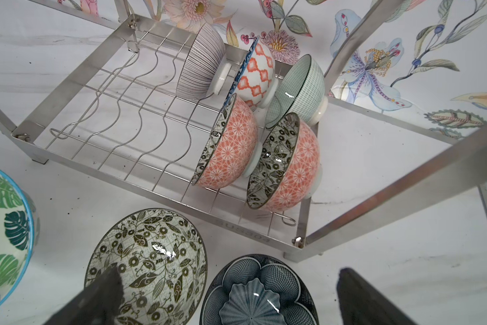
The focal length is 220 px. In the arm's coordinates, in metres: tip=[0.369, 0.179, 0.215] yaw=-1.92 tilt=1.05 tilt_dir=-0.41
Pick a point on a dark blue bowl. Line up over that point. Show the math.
Dark blue bowl: at (258, 309)
Spot straight below the gripper: (209, 295)
Offset right in the image ≈ 0.059 m
Offset up in the image ≈ -0.009 m
Image right, in the arm's axes = (cos(yaw), sin(yaw)) = (cos(-1.92), sin(-1.92)) = (-0.342, -0.940)
Image up, in the arm's axes = (-sin(yaw), cos(yaw)) = (0.940, -0.342)
Move = offset right × image right + offset up × image up = 0.059 × (-0.342, -0.940) + (-0.009) × (0.940, -0.342) = (-0.029, -0.052) m
New position = tip + move = (0.369, 0.179) + (-0.029, -0.052) = (0.340, 0.127) m
Length of the move = √((-0.029)² + (-0.052)²) = 0.060 m
Already lined up (within 0.02 m)? 0.060 ≥ 0.02, so no
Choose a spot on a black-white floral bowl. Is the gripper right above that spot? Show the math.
Black-white floral bowl: at (148, 275)
Spot straight below the gripper: (209, 295)
Offset right in the image ≈ -0.070 m
Offset up in the image ≈ 0.021 m
Image right, in the arm's axes = (cos(yaw), sin(yaw)) = (cos(-1.92), sin(-1.92)) = (-0.342, -0.940)
Image up, in the arm's axes = (-sin(yaw), cos(yaw)) = (0.940, -0.342)
Move = offset right × image right + offset up × image up = -0.070 × (-0.342, -0.940) + 0.021 × (0.940, -0.342) = (0.044, 0.059) m
New position = tip + move = (0.369, 0.179) + (0.044, 0.059) = (0.413, 0.238) m
Length of the move = √(0.044² + 0.059²) = 0.074 m
Lined up (within 0.02 m)? 0.074 ≥ 0.02, so no
